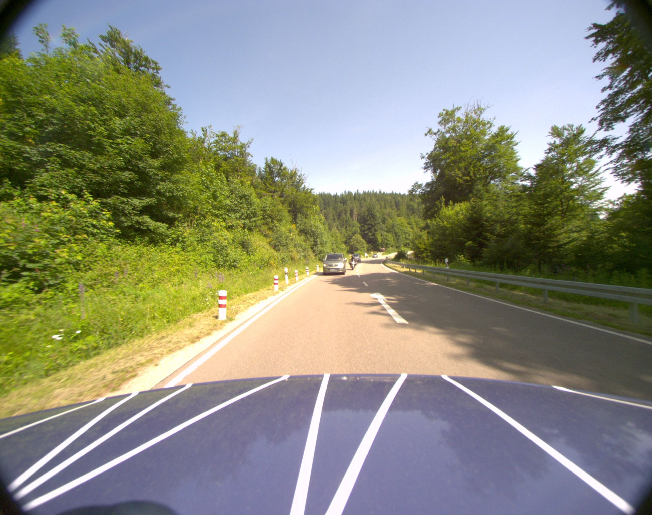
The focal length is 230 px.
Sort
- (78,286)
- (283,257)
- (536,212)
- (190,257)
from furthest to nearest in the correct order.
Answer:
(283,257) > (536,212) > (190,257) > (78,286)

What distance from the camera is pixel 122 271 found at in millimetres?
8065

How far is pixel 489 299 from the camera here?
8.46 meters

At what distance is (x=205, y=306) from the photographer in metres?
7.71

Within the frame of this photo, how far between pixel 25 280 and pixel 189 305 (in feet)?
10.9

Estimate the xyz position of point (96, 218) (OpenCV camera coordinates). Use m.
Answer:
(-9.28, -1.65, 9.21)

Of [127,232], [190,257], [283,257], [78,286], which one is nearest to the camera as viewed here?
[78,286]

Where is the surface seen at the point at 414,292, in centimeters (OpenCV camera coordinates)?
(398, 148, 1040)

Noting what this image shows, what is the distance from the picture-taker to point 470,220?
22.6 metres

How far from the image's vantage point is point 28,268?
5260 millimetres

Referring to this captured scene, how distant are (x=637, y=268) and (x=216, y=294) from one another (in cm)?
2022

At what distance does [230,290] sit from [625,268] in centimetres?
2020

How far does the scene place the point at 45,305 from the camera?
192 inches

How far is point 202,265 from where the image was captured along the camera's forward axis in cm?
1239

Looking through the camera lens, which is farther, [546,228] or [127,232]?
[546,228]

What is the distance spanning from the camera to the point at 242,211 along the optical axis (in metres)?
23.9

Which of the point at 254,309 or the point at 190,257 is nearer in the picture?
the point at 254,309

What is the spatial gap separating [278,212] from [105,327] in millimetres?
28245

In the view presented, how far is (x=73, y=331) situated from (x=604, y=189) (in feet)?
153

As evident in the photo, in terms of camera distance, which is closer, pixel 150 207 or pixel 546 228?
pixel 150 207

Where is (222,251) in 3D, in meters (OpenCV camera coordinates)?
(-6.12, -0.50, 13.36)

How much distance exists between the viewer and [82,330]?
4.45m

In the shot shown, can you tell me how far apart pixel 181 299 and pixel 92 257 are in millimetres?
3185
